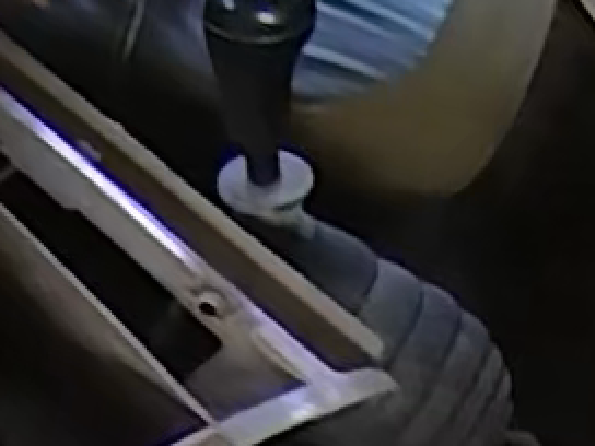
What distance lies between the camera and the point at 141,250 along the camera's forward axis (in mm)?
581

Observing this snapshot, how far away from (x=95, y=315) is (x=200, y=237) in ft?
0.273

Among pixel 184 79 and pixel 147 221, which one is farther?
pixel 184 79

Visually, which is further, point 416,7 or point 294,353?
point 416,7

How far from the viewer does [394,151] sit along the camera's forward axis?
2.506 ft

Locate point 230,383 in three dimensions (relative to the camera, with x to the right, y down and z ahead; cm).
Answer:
(-2.7, 6.4, 53.0)

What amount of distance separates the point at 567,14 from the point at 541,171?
0.229 meters

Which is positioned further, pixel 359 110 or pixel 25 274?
pixel 359 110

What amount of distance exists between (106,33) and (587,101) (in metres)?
0.601

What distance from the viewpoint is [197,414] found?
19.53 inches

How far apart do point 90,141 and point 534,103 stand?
716 millimetres

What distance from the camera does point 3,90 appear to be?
2.109 feet

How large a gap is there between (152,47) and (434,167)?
0.177m

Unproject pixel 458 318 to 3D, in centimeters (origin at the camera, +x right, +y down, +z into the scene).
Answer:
(8.1, 4.8, 67.6)

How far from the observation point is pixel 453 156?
774 mm

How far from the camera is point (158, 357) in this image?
1.672 feet

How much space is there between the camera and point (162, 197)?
60.9 centimetres

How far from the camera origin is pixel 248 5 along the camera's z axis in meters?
0.545

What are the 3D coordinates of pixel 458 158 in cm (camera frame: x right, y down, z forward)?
(9.2, -3.7, 77.5)

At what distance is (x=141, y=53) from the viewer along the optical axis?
74.9cm

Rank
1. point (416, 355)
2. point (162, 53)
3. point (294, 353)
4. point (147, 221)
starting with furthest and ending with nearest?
point (162, 53)
point (416, 355)
point (147, 221)
point (294, 353)

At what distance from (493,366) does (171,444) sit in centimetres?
23.3

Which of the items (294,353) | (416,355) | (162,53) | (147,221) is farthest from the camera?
(162,53)
